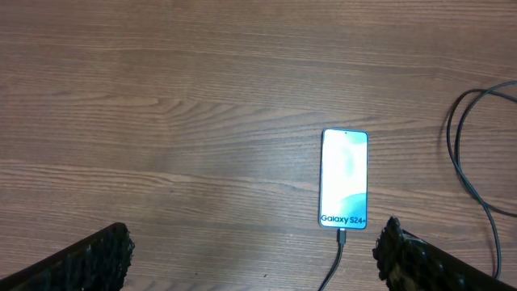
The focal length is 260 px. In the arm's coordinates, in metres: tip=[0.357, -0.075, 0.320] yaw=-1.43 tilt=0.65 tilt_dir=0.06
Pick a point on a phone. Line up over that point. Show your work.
Phone: pixel (343, 187)
Going straight down, the gripper lands at: (244, 206)
Offset right in the image ~ 0.158 m
Offset up in the image ~ 0.031 m
Image right, in the arm's axes = (cos(yaw), sin(yaw)) = (cos(-1.43), sin(-1.43)) = (0.140, -0.990)
Image up, in the arm's axes = (-sin(yaw), cos(yaw)) = (0.990, 0.140)
Move = offset right * image right + offset up * image up = 0.158 * (0.140, -0.990) + 0.031 * (0.990, 0.140) = (0.053, -0.152) m
New position = tip + move = (0.357, -0.075) + (0.053, -0.152) = (0.410, -0.227) m
Distance to move = sqrt(0.053**2 + (-0.152)**2) = 0.161 m
Lined up before the move (within 0.02 m)? 0.161 >= 0.02, so no
